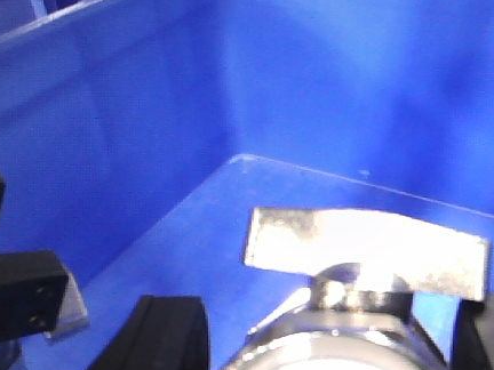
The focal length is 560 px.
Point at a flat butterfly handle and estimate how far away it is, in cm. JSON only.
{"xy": [366, 251], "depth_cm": 10.9}
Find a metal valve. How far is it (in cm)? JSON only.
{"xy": [352, 326], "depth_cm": 9.7}
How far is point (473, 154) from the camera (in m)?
0.390
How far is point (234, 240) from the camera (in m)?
0.399
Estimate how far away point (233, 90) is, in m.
0.433
